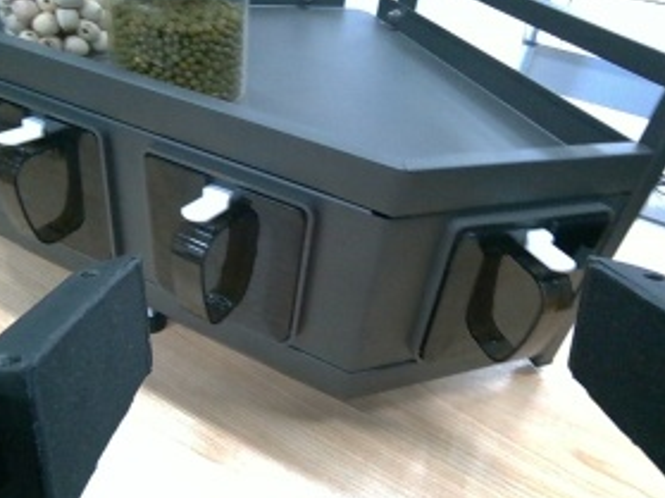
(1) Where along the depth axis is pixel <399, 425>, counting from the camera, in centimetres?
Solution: 27.6 centimetres.
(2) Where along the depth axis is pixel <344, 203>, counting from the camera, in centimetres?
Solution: 19.8 centimetres.
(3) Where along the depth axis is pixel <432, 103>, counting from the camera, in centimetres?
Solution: 29.1 centimetres.
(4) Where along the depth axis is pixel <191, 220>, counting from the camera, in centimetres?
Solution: 20.1 centimetres.
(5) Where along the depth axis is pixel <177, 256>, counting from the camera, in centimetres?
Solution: 21.2 centimetres.
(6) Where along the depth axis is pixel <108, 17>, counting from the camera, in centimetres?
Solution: 22.7 centimetres.
